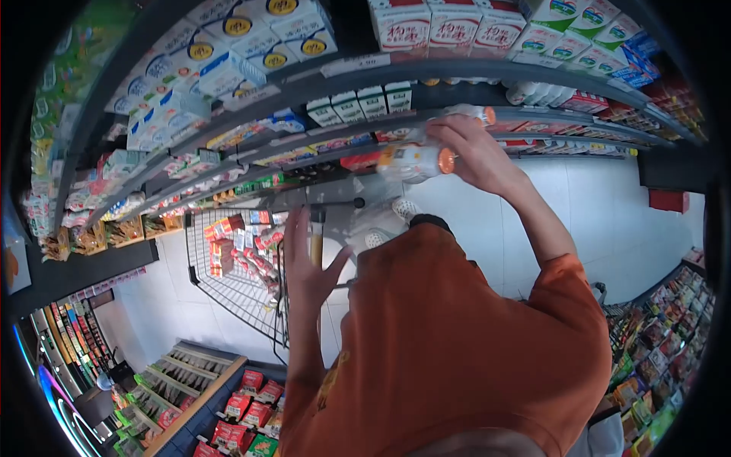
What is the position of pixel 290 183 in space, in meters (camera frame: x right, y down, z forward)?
(-0.395, -0.277, 1.227)

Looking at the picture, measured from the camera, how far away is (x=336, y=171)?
4.259ft

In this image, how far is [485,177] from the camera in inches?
10.88

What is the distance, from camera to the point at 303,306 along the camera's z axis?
0.351 metres

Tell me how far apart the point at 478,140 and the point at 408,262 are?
0.253 m

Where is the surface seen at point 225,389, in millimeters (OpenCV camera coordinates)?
(-1103, 1247, 1339)

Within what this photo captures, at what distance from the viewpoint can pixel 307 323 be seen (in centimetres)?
35.6

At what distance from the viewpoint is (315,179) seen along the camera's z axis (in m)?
1.296

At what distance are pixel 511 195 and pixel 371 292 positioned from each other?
0.896 feet

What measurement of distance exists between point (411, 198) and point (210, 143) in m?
1.079

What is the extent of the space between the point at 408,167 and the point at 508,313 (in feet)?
0.732

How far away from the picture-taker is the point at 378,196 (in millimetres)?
1365

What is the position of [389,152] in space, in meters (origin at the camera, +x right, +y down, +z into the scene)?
(0.037, -0.112, 0.307)

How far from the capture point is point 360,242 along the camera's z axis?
1454 mm

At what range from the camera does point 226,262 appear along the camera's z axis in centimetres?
106.2

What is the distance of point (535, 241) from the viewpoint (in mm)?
305
